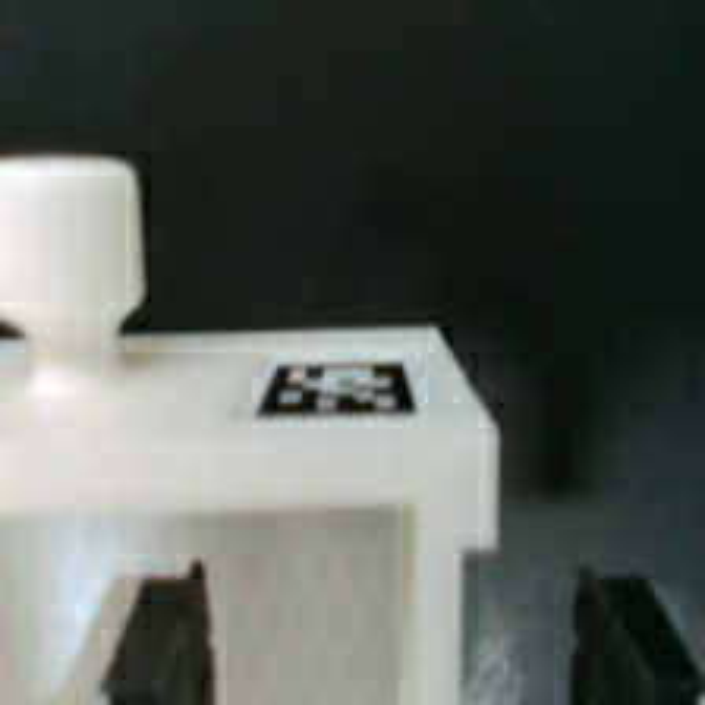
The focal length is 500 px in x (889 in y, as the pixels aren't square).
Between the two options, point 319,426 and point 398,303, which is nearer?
point 319,426

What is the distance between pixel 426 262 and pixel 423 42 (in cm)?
2.3

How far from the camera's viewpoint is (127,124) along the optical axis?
0.094 m

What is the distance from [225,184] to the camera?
95 millimetres

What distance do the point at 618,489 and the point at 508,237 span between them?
0.038 meters

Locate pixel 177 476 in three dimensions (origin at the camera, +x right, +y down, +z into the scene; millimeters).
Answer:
(-20, 8, 54)

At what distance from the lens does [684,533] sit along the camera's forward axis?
0.341 ft

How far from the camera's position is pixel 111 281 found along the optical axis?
0.069m

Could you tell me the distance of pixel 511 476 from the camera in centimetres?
10.3

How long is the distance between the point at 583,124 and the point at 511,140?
0.044 ft

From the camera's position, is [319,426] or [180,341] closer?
[319,426]

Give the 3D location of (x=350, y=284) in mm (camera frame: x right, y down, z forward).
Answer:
(-1, -7, 97)

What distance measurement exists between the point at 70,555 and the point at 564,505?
0.100 meters

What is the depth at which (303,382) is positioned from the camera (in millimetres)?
72

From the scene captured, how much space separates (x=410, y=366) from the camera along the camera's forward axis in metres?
0.077

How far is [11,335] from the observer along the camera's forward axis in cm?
9.9

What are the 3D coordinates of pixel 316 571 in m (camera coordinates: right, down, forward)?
(-0.008, 0.025, 0.099)

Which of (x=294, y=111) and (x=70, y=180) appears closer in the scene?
(x=70, y=180)

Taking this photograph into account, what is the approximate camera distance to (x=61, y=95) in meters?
0.093

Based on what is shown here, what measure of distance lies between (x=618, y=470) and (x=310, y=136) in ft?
0.239

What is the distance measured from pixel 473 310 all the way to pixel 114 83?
0.072 meters
